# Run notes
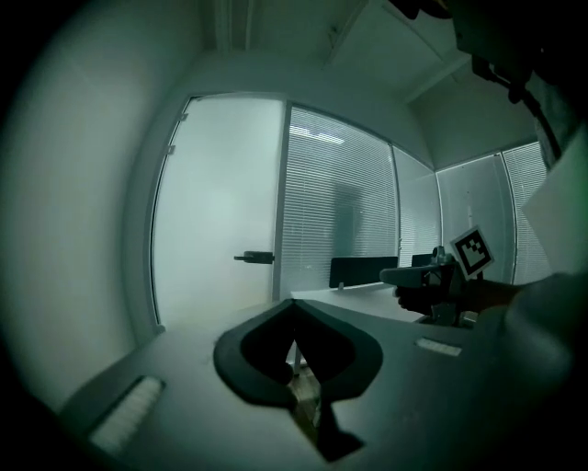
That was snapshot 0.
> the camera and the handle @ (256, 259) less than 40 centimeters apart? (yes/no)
No.
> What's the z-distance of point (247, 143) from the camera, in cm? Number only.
89.3
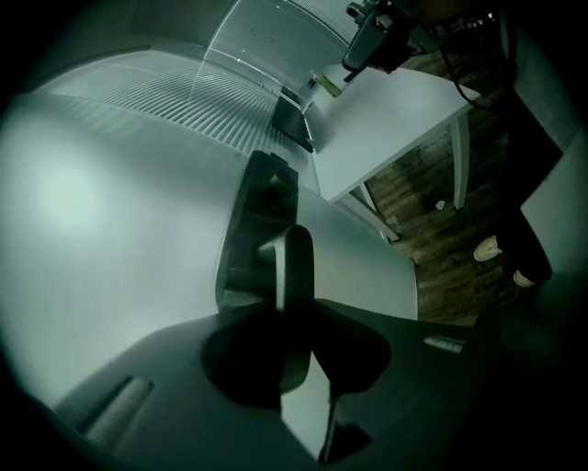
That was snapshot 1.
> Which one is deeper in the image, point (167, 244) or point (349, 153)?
point (349, 153)
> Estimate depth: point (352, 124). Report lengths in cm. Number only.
45.3
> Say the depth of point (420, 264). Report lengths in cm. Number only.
67.1
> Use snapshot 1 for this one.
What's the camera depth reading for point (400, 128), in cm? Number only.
28.2
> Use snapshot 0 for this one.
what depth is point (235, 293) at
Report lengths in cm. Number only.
85.5
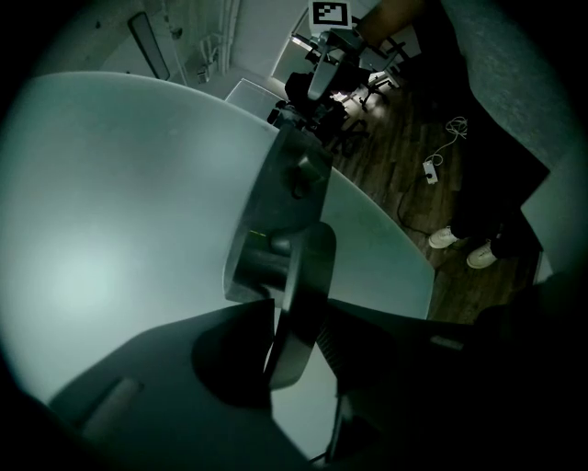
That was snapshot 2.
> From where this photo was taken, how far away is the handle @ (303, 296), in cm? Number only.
7.8
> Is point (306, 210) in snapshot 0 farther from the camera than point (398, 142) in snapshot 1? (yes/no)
Yes.
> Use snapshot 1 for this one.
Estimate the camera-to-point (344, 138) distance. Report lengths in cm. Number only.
47.3
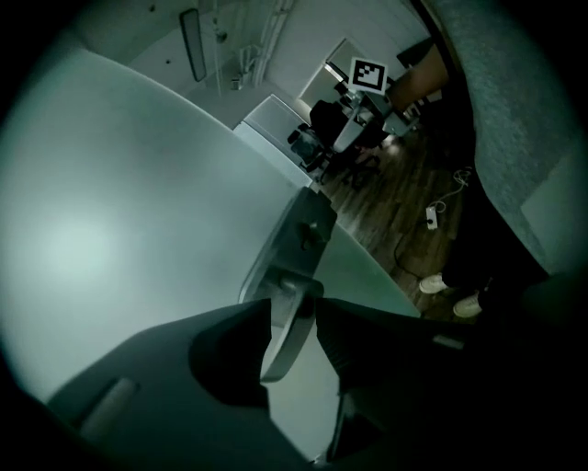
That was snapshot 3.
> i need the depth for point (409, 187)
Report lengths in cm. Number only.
113.6
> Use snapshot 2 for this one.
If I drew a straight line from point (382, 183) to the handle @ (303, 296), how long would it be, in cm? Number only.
142.4
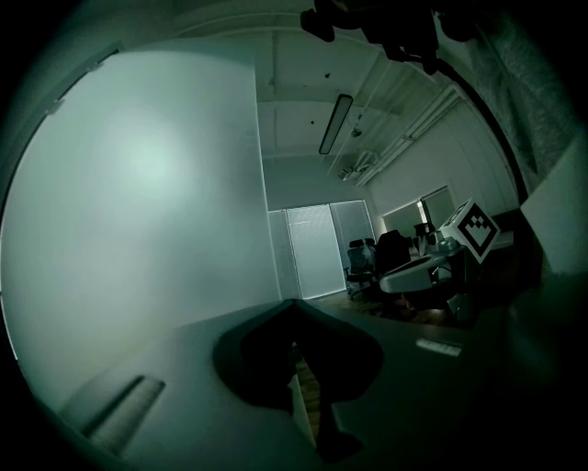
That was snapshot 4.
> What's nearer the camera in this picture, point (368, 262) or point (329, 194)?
point (368, 262)
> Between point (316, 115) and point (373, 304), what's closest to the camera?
point (373, 304)
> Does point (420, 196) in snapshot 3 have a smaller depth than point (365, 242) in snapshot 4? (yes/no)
Yes.
